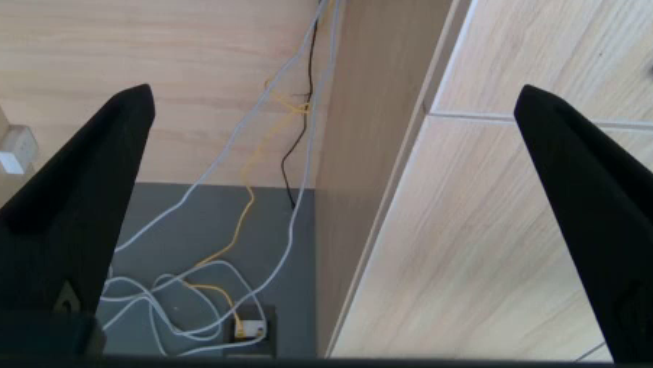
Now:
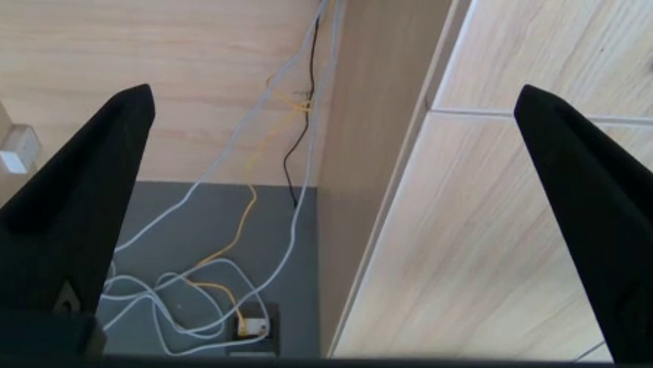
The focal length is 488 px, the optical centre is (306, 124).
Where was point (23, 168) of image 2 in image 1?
[21, 169]
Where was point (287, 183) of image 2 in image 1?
[285, 185]
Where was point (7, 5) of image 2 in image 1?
[6, 5]
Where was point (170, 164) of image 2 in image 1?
[168, 165]
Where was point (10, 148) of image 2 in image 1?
[7, 149]
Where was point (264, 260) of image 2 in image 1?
[261, 262]
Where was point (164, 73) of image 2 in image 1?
[162, 74]
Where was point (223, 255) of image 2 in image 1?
[221, 257]
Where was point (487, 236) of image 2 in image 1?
[484, 240]
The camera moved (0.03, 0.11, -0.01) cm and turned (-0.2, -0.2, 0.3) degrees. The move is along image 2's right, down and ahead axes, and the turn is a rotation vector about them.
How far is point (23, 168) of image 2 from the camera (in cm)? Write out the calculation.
Same point in image 1: (21, 169)
Lens distortion: small
Without the rotation = (21, 169) rotated by (0.2, 0.2, -0.3) degrees = (24, 169)
Shift in x = 24 - 23 = 1 px, too small to triangulate
Estimated depth ≈ 110.3 cm
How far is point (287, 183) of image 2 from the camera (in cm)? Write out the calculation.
Same point in image 1: (285, 185)
Lens distortion: small
Without the rotation = (285, 185) rotated by (0.2, 0.2, -0.3) degrees = (287, 183)
Shift in x = 287 - 287 = 0 px, too small to triangulate
Estimated depth ≈ 125.6 cm
